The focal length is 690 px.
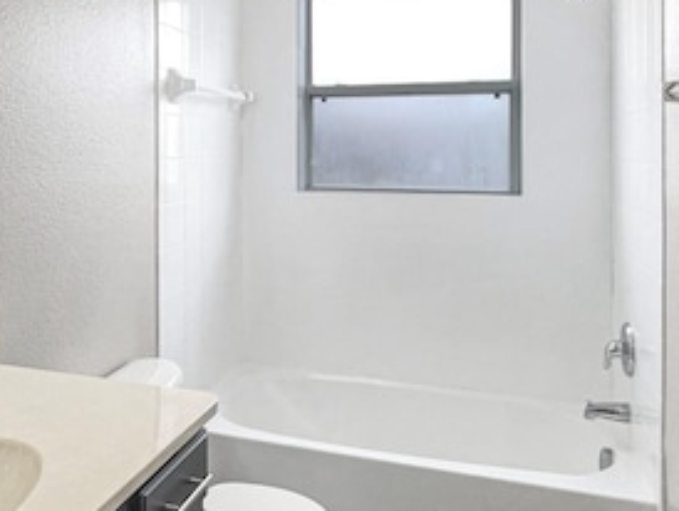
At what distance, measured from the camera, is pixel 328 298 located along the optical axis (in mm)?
3206

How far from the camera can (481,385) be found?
10.1ft

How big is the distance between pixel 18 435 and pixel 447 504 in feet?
4.75

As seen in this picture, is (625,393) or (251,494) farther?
(625,393)

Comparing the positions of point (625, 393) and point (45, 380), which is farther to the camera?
point (625, 393)

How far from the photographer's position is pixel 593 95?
2.86 meters

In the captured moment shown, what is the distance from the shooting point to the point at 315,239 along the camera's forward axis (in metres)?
3.19

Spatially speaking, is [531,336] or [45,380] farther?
[531,336]

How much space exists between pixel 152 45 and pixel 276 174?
1.01 meters

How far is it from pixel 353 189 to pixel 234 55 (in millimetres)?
814

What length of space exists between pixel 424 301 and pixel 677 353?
133cm

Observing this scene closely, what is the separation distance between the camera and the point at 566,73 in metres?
2.88

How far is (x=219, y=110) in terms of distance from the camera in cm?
293

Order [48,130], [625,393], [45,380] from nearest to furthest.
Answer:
[45,380], [48,130], [625,393]

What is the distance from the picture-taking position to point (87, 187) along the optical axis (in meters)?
1.98

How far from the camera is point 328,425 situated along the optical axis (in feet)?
10.4

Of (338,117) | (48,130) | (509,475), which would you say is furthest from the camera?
(338,117)

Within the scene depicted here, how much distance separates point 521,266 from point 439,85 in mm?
856

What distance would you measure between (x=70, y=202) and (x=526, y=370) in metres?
2.00

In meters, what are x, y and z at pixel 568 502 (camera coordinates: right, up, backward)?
(0.64, -0.70, -2.15)

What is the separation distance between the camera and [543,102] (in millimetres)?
2913

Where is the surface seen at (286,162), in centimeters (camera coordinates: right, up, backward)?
(-26, 44, -317)

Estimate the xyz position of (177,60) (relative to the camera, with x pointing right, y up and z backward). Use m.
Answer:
(-0.62, 0.74, -2.51)
